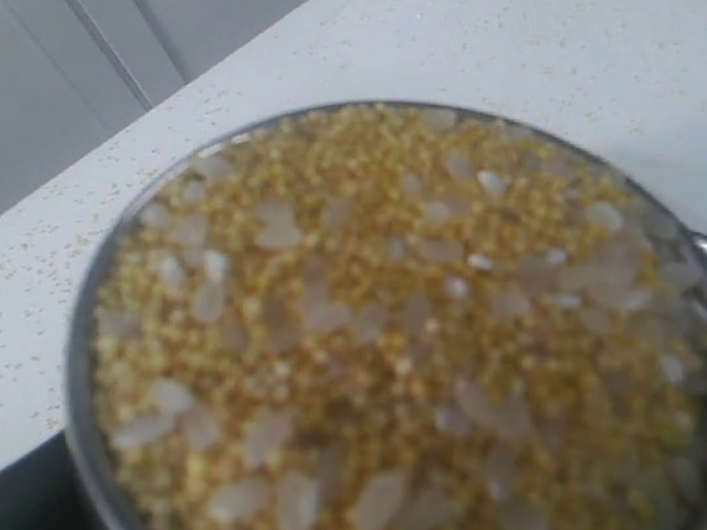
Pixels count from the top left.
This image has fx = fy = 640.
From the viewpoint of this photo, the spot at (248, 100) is forty centimetres away.
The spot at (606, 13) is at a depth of thirty-five centimetres.
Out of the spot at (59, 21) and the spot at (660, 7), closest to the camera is the spot at (660, 7).
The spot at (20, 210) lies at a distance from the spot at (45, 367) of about twelve centimetres.
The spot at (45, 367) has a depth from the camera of thirty-two centimetres.
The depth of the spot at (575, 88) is thirty-three centimetres.
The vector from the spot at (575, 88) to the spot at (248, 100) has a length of nineteen centimetres.
